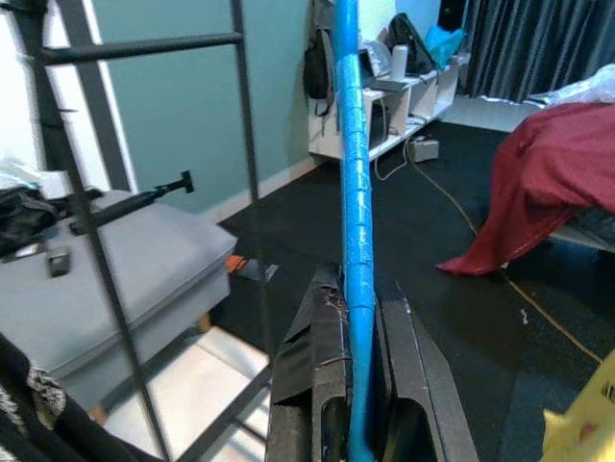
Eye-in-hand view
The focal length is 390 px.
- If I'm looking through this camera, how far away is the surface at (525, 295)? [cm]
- 125.3 cm
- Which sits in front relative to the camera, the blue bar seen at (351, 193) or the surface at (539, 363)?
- The blue bar seen at (351, 193)
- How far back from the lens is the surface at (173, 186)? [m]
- 1.195 m
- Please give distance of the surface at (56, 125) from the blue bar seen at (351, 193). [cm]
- 39.2 cm
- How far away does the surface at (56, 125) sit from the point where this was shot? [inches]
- 14.7 in
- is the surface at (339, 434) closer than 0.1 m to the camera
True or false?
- True
